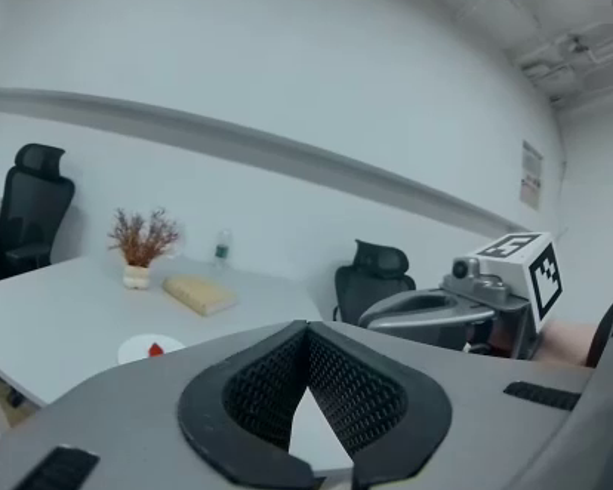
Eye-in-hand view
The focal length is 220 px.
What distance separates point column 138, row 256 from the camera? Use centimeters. 63.4
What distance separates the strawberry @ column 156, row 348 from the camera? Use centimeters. 40.9
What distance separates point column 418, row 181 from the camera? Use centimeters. 116.4
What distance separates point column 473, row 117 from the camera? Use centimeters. 118.8
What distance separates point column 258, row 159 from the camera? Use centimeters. 112.2
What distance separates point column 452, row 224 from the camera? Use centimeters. 144.1
